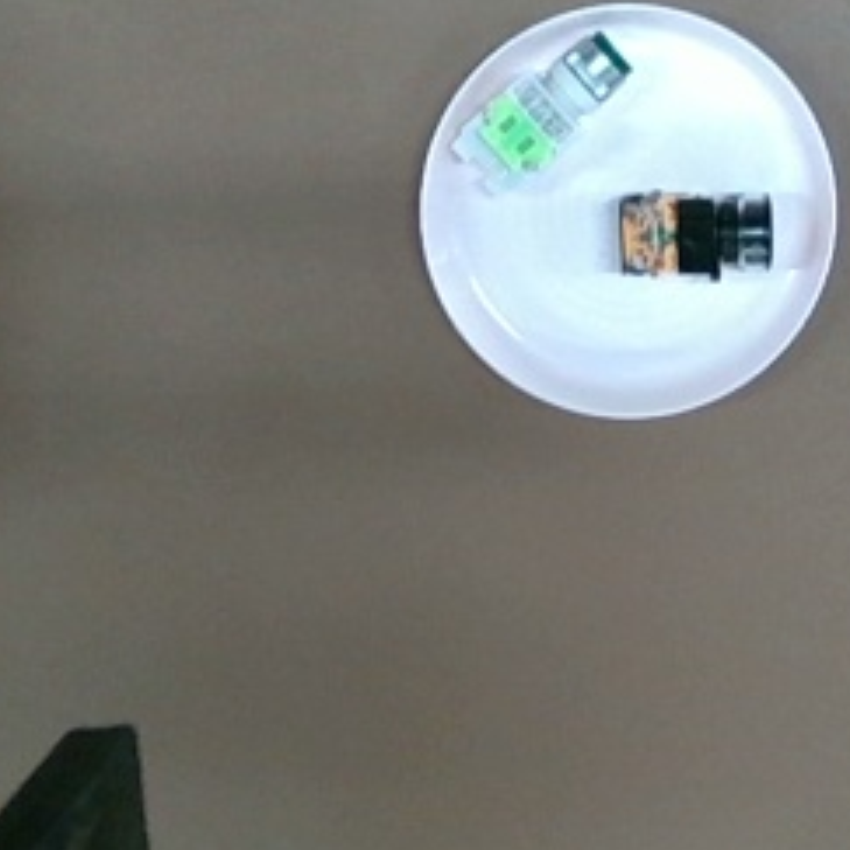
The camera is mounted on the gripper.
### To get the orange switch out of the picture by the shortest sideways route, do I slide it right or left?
right

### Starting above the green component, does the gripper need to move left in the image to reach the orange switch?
no

